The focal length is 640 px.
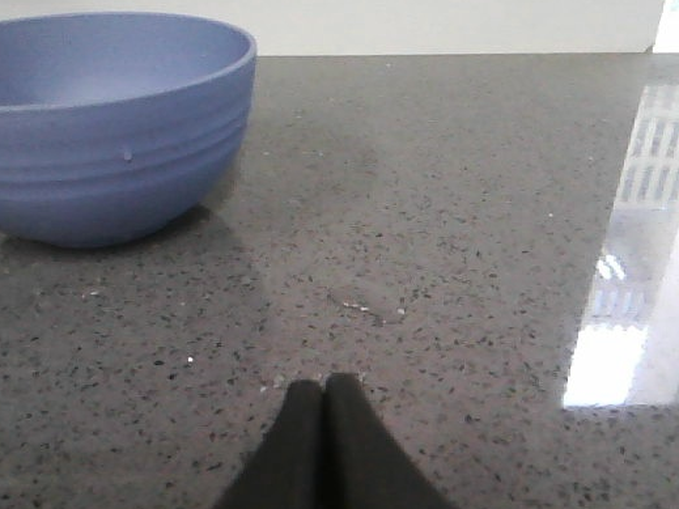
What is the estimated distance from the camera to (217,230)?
283 mm

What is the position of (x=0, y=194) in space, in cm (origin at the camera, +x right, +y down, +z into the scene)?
(-11.5, -2.0, 21.7)

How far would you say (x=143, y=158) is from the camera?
0.22 meters

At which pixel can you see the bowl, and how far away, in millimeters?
(76, 122), 202 millimeters

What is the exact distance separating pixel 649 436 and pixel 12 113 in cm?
21.1

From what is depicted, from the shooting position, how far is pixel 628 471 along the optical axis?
0.572 ft

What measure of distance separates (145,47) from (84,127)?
0.449 feet

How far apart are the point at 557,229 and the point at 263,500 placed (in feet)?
0.79

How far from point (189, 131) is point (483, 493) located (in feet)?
0.50

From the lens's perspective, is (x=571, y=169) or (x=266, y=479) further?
(x=571, y=169)

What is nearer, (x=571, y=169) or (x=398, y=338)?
(x=398, y=338)

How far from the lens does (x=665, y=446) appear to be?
18.2cm

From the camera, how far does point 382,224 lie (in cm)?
28.9

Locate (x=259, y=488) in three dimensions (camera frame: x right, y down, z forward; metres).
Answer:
(-0.010, 0.028, 0.078)

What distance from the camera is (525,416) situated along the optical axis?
0.19m

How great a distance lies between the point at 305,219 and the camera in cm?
29.3

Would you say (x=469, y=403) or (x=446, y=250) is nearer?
(x=469, y=403)

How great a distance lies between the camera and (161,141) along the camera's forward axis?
0.725 feet
